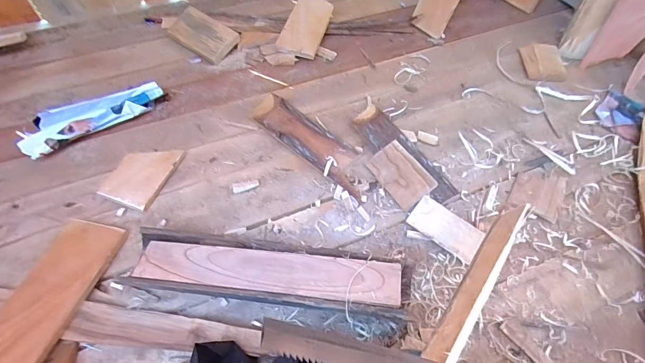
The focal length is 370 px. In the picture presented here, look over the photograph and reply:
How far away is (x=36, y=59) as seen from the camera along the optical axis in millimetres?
897

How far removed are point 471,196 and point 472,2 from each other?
0.696 metres

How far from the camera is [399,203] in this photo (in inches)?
26.44

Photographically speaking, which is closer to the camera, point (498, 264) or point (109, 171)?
point (498, 264)

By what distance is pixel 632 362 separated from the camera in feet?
1.740

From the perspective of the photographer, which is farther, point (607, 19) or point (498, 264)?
point (607, 19)

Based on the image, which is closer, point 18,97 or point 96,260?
point 96,260

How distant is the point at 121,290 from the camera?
0.579 metres

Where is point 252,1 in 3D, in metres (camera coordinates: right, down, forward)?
(-0.196, -0.507, 1.053)

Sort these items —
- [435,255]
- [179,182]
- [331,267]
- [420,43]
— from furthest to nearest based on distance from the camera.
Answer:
[420,43] > [179,182] > [435,255] > [331,267]

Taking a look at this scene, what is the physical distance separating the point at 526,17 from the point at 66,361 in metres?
1.270

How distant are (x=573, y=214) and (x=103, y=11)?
1148mm

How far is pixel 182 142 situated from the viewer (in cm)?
75.9

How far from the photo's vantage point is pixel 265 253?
1.833ft

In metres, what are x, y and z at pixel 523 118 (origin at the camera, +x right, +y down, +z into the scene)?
(0.433, -0.135, 0.806)

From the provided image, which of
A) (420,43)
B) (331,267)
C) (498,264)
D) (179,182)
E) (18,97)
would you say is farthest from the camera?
(420,43)

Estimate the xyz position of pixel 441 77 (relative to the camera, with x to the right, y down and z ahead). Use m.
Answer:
(0.285, -0.248, 0.893)

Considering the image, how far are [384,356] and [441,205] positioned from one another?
38.3 centimetres

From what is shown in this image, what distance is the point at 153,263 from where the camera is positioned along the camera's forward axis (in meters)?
0.558

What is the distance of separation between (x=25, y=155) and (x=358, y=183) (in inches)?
24.33

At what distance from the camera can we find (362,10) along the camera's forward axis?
1.067 metres

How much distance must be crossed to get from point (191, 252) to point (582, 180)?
720 mm

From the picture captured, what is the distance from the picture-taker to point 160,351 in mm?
536
